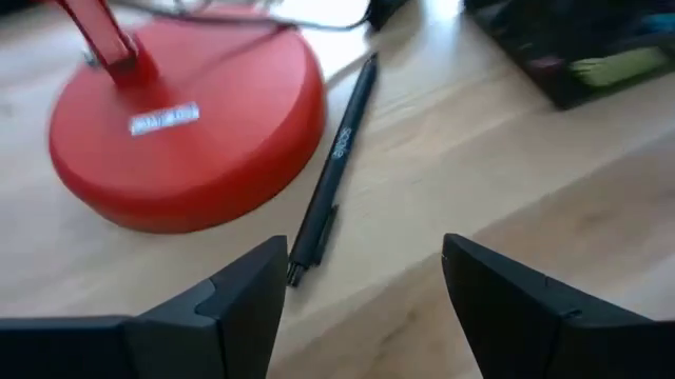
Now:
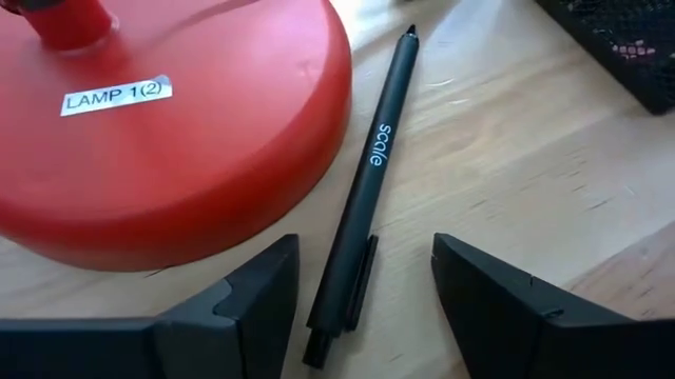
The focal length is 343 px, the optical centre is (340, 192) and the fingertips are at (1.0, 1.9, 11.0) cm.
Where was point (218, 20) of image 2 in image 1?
[229, 64]
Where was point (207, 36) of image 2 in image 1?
[221, 76]
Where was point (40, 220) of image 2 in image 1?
[117, 197]
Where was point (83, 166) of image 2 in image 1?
[144, 164]
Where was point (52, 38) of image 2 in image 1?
[122, 83]
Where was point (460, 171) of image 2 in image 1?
[405, 158]
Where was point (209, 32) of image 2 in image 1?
[223, 73]
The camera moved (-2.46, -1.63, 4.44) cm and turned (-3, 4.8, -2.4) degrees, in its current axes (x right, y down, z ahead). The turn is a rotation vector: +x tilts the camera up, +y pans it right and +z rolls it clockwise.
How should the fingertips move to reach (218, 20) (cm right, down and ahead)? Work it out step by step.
Same point in image 1: (229, 64)
Lens distortion: small
Without the rotation = (229, 64) rotated by (3, -4.8, 2.4) degrees = (200, 33)
Parallax in x = 200 − 218 = -18 px
Pixels from centre = 200 − 340 = -140 px
Depth = (focal length × move right − pixels from centre × move ahead) ÷ parallax = (343 × (-2.46) − (-140) × 4.44) ÷ (-18) = (-843.78 − (-621.6)) ÷ (-18) = -222.18 ÷ (-18) = 12.3 cm
Right of the camera = (x − centre x) × depth ÷ focal length = (218 − 340) × 12.3 ÷ 343 = -4.4 cm
Down from the camera = (y − centre y) × depth ÷ focal length = (20 − 192) × 12.3 ÷ 343 = -6.2 cm
Offset = (right, down, depth) − fingertips = (-4.4, -6.2, 12.3) − (1.0, 1.9, 11.0) = (-5.4, -8.1, 1.3) cm
Between the fingers? no
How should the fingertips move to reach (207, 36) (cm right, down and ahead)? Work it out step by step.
Same point in image 1: (221, 76)
Lens distortion: small
Without the rotation = (221, 76) rotated by (3, -4.8, 2.4) degrees = (191, 45)
Parallax in x = 191 − 207 = -16 px
Pixels from centre = 191 − 340 = -149 px
Depth = (focal length × move right − pixels from centre × move ahead) ÷ parallax = (343 × (-2.46) − (-149) × 4.44) ÷ (-16) = (-843.78 − (-661.56)) ÷ (-16) = -182.22 ÷ (-16) = 11.4 cm
Right of the camera = (x − centre x) × depth ÷ focal length = (207 − 340) × 11.4 ÷ 343 = -4.4 cm
Down from the camera = (y − centre y) × depth ÷ focal length = (36 − 192) × 11.4 ÷ 343 = -5.2 cm
Offset = (right, down, depth) − fingertips = (-4.4, -5.2, 11.4) − (1.0, 1.9, 11.0) = (-5.4, -7.1, 0.4) cm
Between the fingers? no
